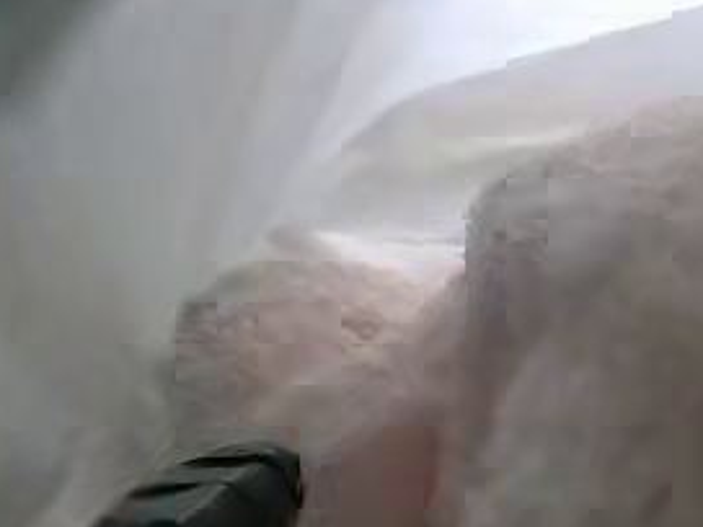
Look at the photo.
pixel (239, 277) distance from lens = 15 cm
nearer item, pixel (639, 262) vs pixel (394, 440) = Pixel (639, 262)
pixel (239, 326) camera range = 14 cm
